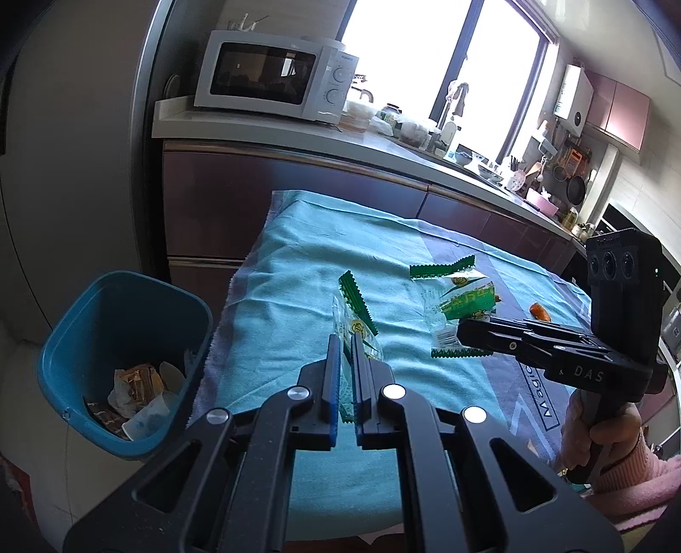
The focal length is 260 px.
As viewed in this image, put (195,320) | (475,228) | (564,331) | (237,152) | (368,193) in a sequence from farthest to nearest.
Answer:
(475,228), (368,193), (237,152), (195,320), (564,331)

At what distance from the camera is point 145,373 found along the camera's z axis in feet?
0.831

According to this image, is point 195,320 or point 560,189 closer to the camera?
point 195,320

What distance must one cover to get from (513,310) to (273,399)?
1.334 feet

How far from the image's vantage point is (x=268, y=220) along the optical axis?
1.252ft

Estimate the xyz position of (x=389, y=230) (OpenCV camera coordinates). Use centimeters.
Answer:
(7.5, -7.3, 42.0)

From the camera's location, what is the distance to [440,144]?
1117mm

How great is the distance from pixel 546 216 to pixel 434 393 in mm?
1647

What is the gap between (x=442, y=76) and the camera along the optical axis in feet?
3.463

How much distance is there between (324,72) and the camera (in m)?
0.557

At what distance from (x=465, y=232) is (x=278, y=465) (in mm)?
971

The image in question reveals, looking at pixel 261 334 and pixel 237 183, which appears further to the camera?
pixel 237 183

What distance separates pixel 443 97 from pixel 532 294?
1262mm

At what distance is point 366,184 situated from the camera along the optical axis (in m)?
0.651

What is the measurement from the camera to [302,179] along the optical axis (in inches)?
23.38

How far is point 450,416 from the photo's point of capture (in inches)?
2.85

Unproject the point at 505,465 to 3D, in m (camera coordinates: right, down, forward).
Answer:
(0.045, 0.052, 0.047)

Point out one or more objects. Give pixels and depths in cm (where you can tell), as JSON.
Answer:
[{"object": "white microwave", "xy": [272, 72], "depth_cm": 54.5}, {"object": "blue trash bin", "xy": [76, 335]}, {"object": "clear green-edged snack wrapper", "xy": [355, 314]}, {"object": "table", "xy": [289, 264], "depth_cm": 27.3}]
